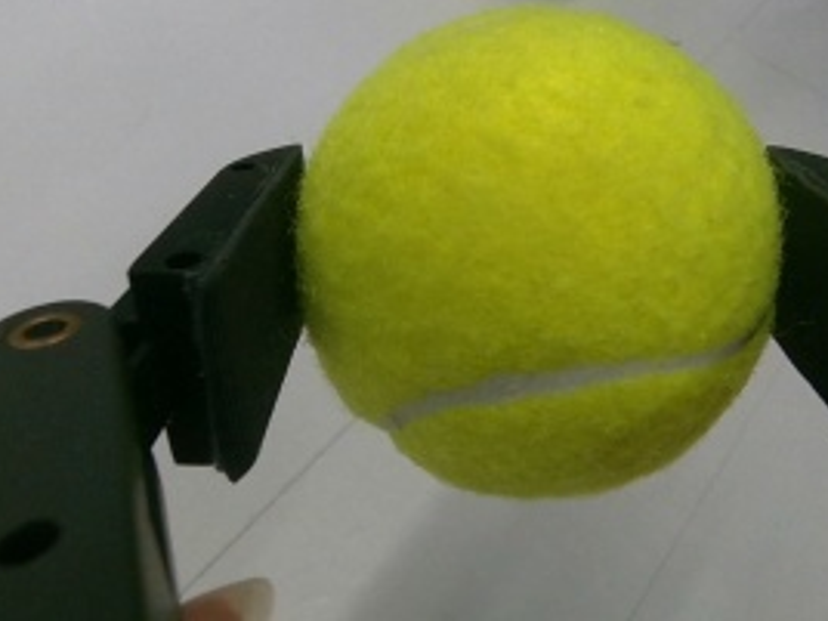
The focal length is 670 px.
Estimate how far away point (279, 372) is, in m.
0.10
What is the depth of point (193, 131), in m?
0.25
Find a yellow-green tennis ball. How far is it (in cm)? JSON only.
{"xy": [539, 214], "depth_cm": 7.7}
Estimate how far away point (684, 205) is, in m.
0.08
